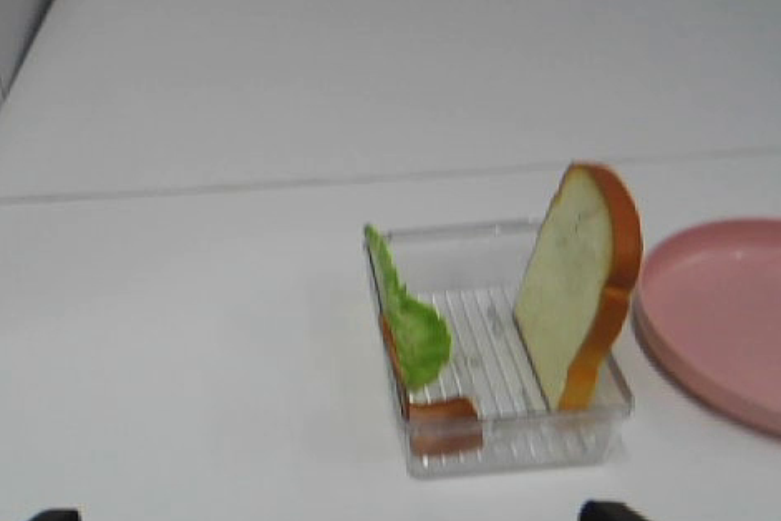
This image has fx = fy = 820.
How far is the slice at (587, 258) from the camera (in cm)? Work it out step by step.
Real size: about 14.3 cm
Opposite edges: (542, 391), (616, 174)
Size in the image = sqrt((616 - 542)^2 + (391 - 174)^2) = 229 px
Depth = focal length * real size / size in the image = 820 * 14.3 / 229 = 51.2 cm
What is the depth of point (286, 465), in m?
0.50
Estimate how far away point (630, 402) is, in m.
0.46
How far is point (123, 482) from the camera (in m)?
0.49
